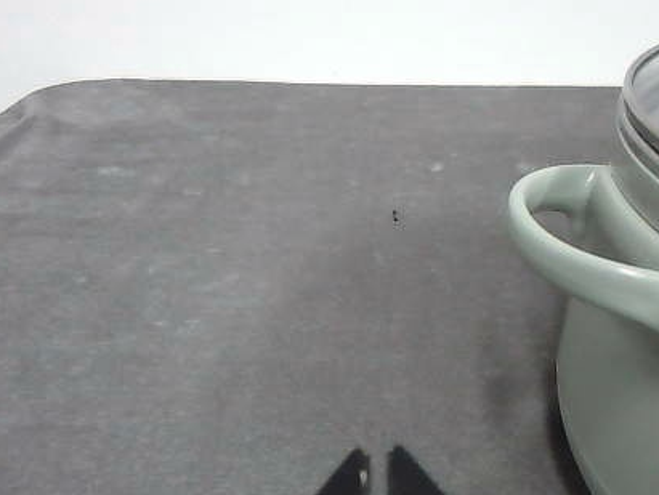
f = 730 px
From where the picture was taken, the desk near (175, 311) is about 39.0 centimeters away.
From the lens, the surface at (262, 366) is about 34.5 centimeters away.
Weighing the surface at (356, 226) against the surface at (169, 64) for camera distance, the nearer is the surface at (356, 226).
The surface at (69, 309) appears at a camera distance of 39.5 centimeters.
